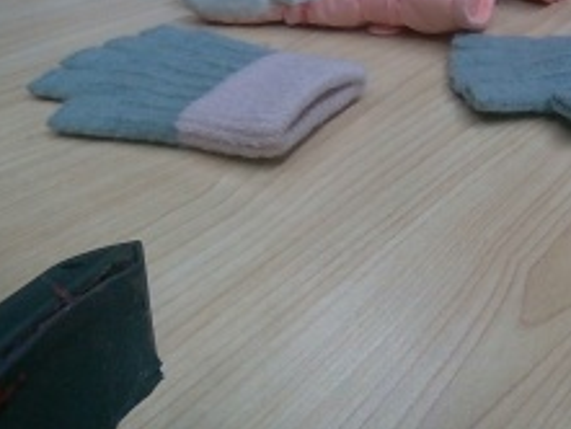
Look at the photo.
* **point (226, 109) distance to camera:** 9.7 in
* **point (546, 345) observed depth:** 5.8 in
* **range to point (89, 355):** 3.0 in
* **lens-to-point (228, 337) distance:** 6.5 in
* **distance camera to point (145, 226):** 8.4 in
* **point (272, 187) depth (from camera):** 8.8 in
